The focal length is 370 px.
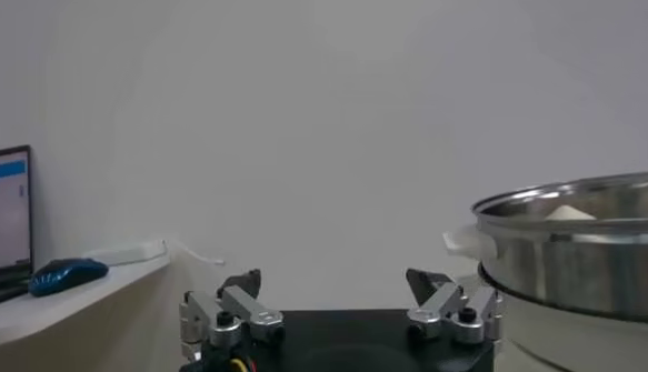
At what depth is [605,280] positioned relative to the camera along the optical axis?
0.879ft

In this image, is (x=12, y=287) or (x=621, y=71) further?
(x=621, y=71)

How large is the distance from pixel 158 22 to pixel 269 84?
239mm

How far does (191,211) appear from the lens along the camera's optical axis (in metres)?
0.677

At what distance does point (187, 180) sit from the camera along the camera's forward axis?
26.61 inches

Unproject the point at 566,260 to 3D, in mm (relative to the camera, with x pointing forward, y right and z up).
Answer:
(287, 188, -58)

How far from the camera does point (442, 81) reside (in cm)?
67.5

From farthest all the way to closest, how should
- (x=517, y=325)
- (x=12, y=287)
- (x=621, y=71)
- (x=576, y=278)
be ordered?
(x=621, y=71)
(x=12, y=287)
(x=517, y=325)
(x=576, y=278)

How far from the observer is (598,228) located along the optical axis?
0.893ft

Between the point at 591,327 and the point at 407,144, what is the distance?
440mm

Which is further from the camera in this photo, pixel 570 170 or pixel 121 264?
pixel 570 170

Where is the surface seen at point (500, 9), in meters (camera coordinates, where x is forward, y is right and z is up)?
(0.675, 0.320, 0.320)

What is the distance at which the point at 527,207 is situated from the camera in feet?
1.555

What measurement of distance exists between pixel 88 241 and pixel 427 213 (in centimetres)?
63.7

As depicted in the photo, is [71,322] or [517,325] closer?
[517,325]

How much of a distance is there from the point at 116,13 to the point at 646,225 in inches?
32.13

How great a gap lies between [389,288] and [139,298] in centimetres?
47.2

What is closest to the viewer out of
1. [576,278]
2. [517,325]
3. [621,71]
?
[576,278]

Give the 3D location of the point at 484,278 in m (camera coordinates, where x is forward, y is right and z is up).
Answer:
(0.384, 0.167, -0.096)

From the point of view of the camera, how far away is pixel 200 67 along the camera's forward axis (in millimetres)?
674

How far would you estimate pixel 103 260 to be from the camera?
598 mm

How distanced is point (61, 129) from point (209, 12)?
0.355 meters

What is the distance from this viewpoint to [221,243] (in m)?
0.679
